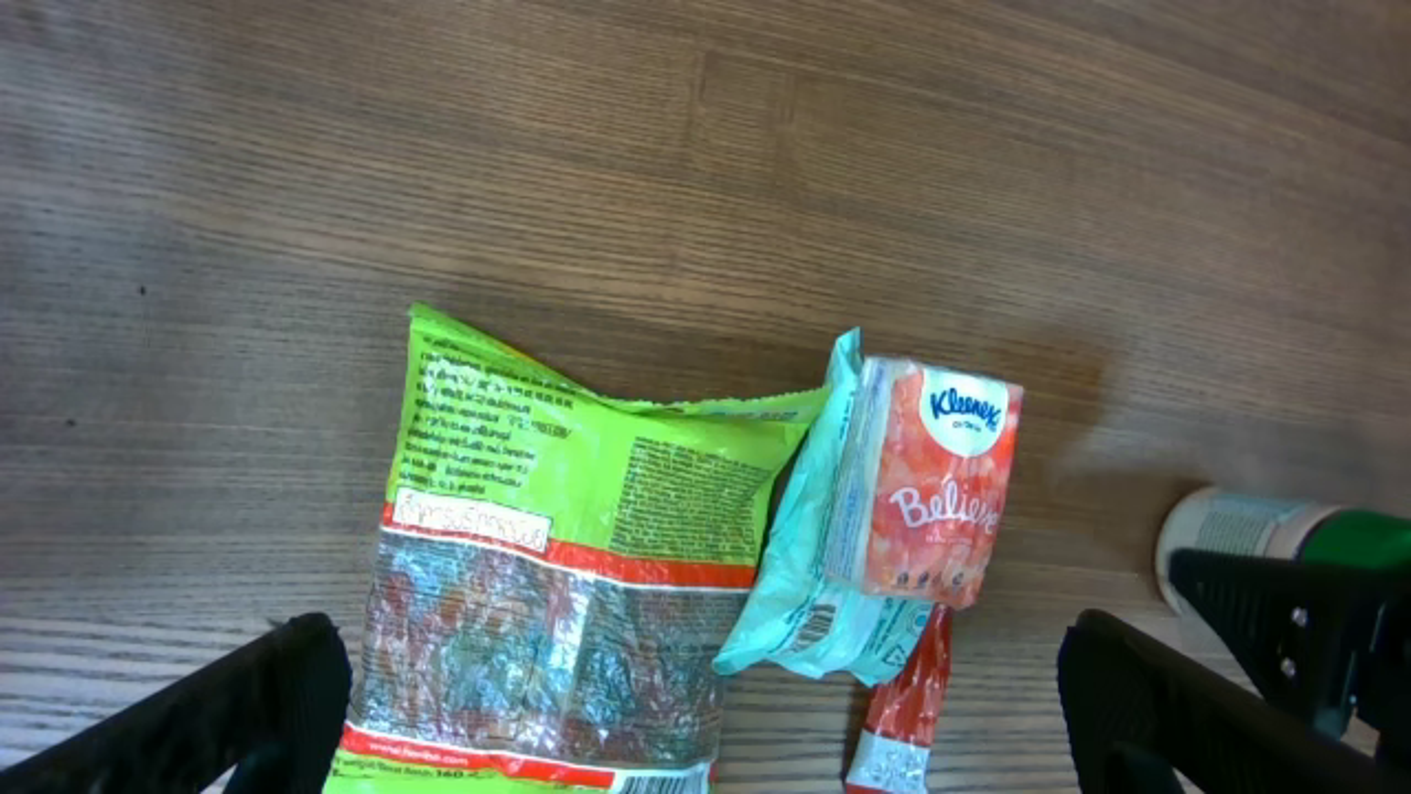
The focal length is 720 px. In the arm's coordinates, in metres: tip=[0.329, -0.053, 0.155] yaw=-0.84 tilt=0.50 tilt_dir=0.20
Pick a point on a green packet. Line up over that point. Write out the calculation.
Green packet: pixel (569, 537)
Spot straight below the gripper: (588, 488)
Gap right in the picture ≈ -0.005 m
Gap up in the picture ≈ -0.017 m
Picture right, in the arm's axes = (cos(yaw), sin(yaw)) = (cos(-0.84), sin(-0.84)) = (0.667, -0.745)
Picture up, in the arm's axes = (-sin(yaw), cos(yaw)) = (0.745, 0.667)
Move = gap right × picture right + gap up × picture up = -0.005 × (0.667, -0.745) + (-0.017) × (0.745, 0.667) = (-0.016, -0.008) m
Goal = tip + move = (0.329, -0.053) + (-0.016, -0.008) = (0.313, -0.061) m
Length of the move = √((-0.016)² + (-0.008)²) = 0.018 m
Lined up to begin with (within 0.02 m)? 0.018 < 0.02, so yes
